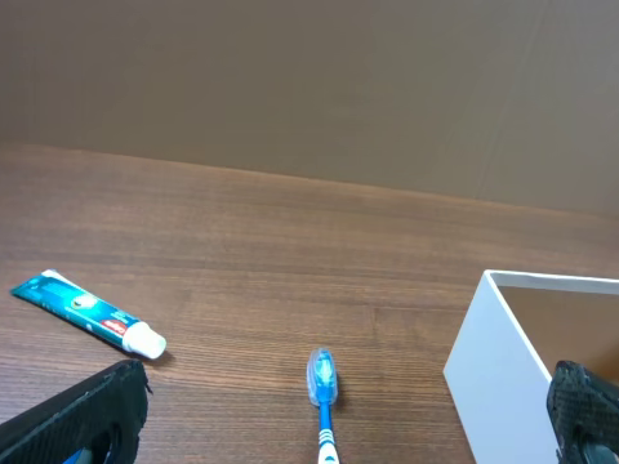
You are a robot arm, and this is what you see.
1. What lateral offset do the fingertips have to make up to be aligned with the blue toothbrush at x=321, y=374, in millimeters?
Left by 19 millimeters.
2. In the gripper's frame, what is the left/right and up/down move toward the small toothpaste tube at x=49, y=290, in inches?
Left by 9.2 inches, down by 4.3 inches.
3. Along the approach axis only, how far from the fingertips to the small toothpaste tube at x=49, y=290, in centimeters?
19.9 centimeters.
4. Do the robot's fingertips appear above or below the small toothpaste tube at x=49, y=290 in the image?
Below.
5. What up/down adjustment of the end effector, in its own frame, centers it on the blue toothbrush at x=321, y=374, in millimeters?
Down by 141 millimeters.
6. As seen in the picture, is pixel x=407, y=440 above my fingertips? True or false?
False.
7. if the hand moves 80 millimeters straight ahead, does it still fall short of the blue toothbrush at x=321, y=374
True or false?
True.
